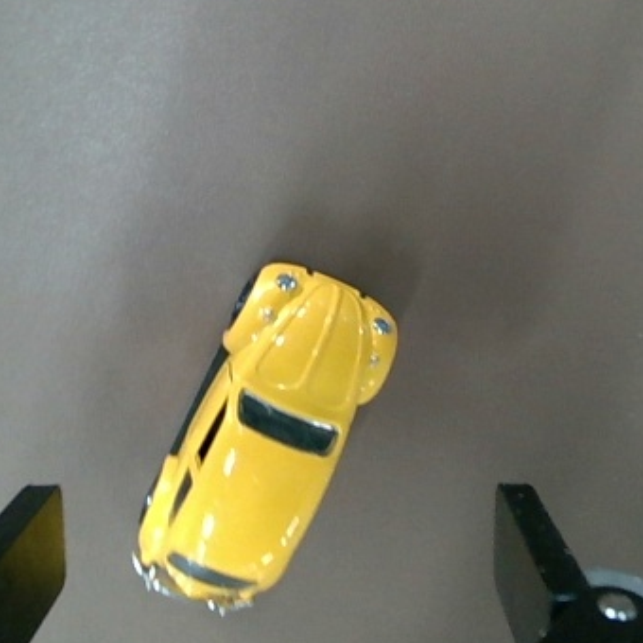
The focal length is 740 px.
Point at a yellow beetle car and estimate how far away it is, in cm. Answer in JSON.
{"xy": [307, 350], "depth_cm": 20.4}
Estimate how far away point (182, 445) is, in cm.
22.6
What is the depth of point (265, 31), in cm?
21.5
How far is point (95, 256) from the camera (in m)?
0.22
